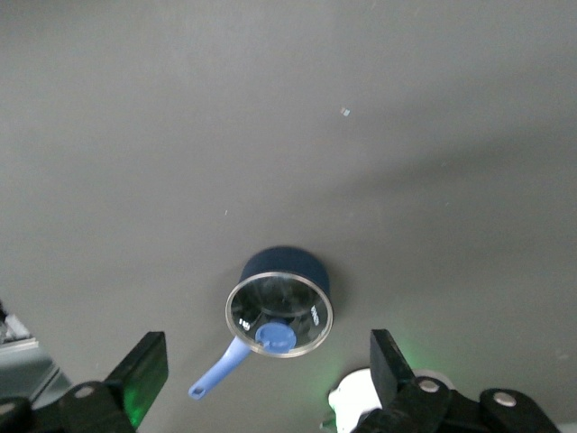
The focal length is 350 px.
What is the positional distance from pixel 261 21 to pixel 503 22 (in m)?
0.301

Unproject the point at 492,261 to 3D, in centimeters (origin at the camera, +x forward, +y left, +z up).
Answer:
(57.6, -33.4, -6.8)

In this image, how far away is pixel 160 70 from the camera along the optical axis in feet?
1.595

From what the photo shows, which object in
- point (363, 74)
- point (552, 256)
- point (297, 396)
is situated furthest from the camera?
point (297, 396)

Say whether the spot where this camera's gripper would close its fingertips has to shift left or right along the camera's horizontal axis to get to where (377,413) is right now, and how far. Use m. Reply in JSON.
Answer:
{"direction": "right", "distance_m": 0.032}

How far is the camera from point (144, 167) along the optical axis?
0.554 metres

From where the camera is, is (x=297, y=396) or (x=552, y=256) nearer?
(x=552, y=256)

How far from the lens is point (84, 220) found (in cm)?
61.0

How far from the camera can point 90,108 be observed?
51.9 centimetres

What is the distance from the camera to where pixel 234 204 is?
57.0cm

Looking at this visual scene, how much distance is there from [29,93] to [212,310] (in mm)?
464

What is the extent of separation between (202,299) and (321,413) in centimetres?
39.1

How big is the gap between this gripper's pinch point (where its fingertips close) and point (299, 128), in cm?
39.4

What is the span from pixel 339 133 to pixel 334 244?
0.186 meters

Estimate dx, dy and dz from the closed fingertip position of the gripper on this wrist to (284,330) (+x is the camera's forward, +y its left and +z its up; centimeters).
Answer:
(34.8, 0.0, -10.0)

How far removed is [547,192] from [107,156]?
0.678 meters

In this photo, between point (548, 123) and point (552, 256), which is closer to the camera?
point (548, 123)

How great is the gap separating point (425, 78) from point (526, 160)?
192mm

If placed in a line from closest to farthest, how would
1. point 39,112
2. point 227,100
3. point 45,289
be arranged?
point 227,100 → point 39,112 → point 45,289

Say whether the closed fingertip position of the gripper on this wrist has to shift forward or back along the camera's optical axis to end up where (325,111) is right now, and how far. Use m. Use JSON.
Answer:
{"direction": "forward", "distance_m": 0.328}

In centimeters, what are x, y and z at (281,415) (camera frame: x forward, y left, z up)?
(80.3, 2.3, -45.2)

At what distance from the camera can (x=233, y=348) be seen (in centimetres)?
60.1

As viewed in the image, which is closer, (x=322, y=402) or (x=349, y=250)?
(x=349, y=250)

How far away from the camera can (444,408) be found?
0.096 metres

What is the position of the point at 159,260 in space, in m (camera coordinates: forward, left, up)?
(0.635, 0.241, -0.073)

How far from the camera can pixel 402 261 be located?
0.591 metres

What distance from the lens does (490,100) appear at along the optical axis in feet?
1.531
